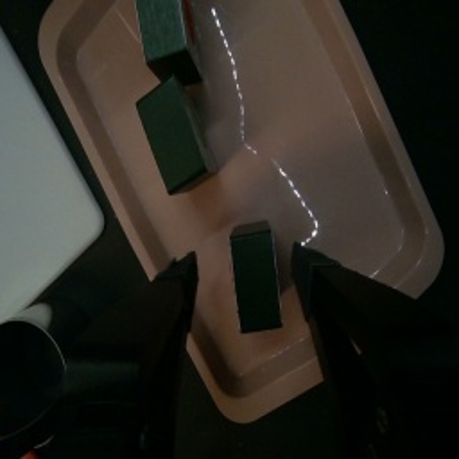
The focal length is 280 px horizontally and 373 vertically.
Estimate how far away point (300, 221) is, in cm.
16.4
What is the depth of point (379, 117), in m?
0.15
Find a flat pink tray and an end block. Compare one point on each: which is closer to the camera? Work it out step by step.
Flat pink tray: at (359, 144), depth ≈ 15.9 cm
End block: at (255, 296), depth ≈ 12.9 cm
Compare the depths: 12.9 < 15.9
Closer to the camera: end block
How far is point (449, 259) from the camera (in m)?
0.16
